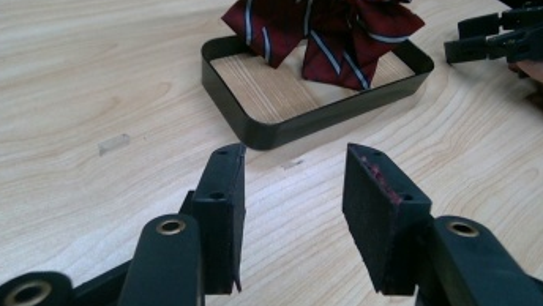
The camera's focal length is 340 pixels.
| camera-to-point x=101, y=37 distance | 29.0 centimeters. |
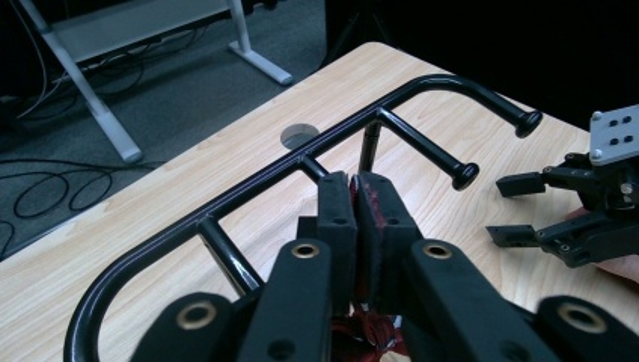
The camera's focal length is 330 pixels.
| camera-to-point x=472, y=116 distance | 42.0 centimeters. |
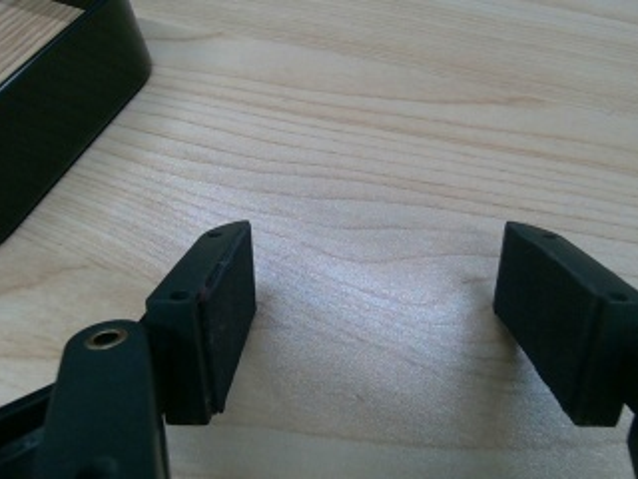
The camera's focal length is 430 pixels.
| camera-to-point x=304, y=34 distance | 15.3 centimeters. |
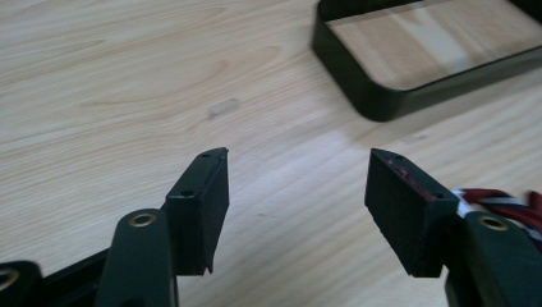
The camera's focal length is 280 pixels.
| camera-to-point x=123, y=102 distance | 17.8 centimeters. |
